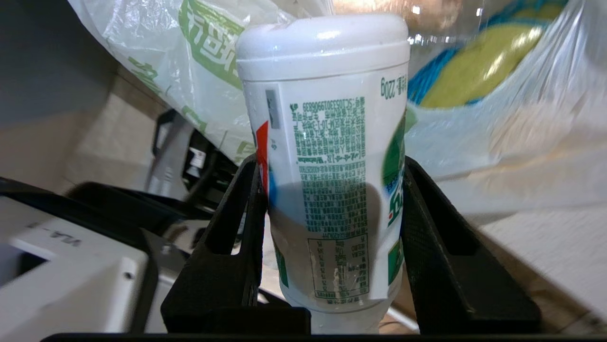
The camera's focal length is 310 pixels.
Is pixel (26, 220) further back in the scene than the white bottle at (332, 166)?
yes
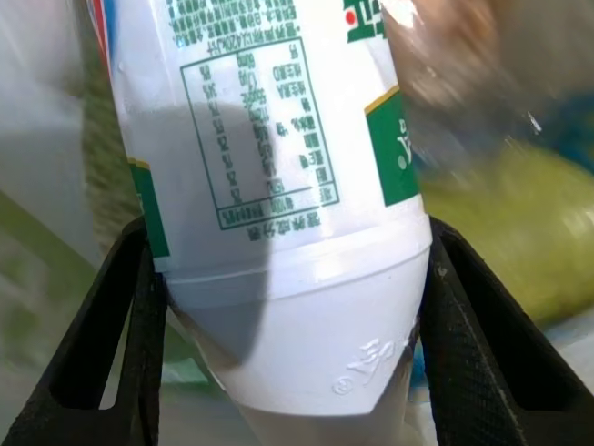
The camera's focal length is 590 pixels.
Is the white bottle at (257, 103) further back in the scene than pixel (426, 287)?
no
